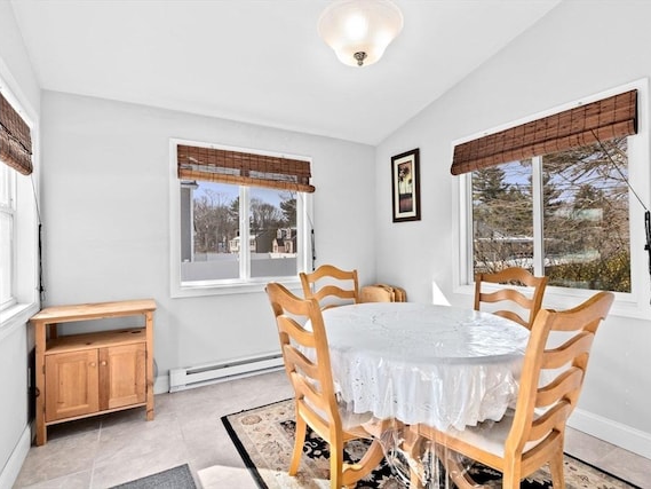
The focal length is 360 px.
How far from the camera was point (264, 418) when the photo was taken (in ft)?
8.29

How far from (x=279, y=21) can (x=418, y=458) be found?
8.47 feet

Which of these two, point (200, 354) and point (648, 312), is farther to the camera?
point (200, 354)

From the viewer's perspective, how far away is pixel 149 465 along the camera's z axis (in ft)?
6.66

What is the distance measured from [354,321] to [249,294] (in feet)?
5.95

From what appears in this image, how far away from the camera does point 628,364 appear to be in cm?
210

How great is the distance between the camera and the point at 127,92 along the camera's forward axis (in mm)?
2812

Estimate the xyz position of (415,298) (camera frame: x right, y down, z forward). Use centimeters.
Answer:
(91, 54, 361)

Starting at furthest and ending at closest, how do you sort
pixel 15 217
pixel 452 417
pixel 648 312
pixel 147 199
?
pixel 147 199 → pixel 15 217 → pixel 648 312 → pixel 452 417

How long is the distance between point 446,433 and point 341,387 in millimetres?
445

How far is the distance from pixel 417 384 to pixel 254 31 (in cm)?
234

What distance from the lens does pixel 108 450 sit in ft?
7.17

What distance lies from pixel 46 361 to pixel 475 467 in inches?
103

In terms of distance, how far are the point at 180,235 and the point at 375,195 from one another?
219 centimetres

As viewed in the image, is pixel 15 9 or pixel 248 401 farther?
pixel 248 401

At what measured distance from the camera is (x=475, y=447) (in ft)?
4.42

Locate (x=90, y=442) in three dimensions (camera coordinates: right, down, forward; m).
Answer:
(-1.46, 1.23, 2.28)

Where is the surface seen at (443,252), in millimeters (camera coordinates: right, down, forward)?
(1092, 74, 3311)

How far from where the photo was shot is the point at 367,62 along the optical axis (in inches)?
73.8

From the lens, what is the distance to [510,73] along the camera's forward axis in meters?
2.70

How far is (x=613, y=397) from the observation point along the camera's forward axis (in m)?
2.17

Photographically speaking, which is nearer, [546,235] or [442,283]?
[546,235]

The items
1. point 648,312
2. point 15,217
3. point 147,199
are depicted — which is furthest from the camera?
point 147,199
